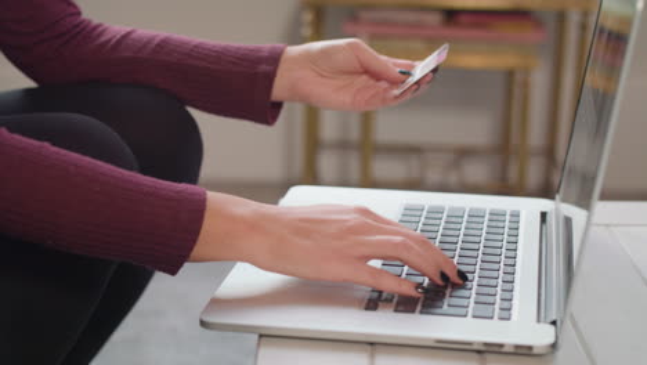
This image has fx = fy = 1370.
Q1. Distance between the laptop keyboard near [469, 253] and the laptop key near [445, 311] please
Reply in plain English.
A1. 0.119 m

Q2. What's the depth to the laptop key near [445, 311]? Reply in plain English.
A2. About 0.968 m.

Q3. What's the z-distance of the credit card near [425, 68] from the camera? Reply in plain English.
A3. I'd estimate 1.233 m.

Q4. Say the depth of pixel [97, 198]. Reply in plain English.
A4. About 1.006 m from the camera.

